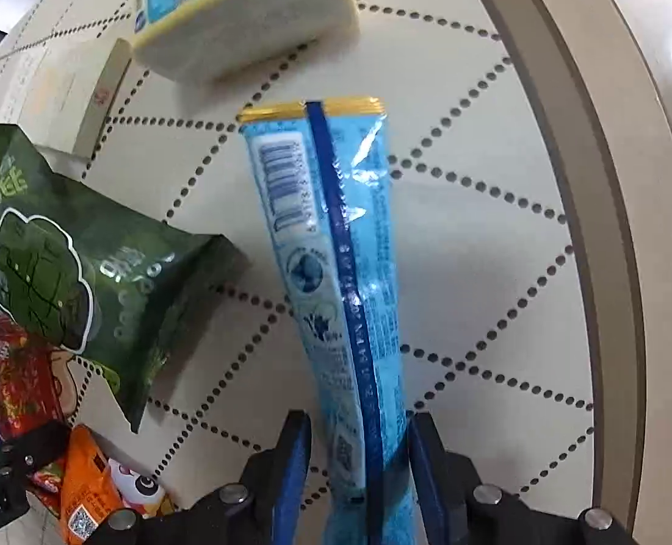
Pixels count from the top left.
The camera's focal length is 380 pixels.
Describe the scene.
A gripper reaches over a pale surface patterned with dotted lines, with a long blue packet between its jaws. A dark green bag and red and orange packets lie to the left. A pale box and a light-coloured package are near the top.
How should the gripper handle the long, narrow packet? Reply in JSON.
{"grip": "across the narrow width", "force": "gentle", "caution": "avoid crushing or tearing the wrapper"}
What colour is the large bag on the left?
Dark green
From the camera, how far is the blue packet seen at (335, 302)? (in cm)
9.5 cm
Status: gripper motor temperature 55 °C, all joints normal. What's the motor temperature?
The gripper motor temperature is 55 °C.
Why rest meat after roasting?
So it keeps more juices
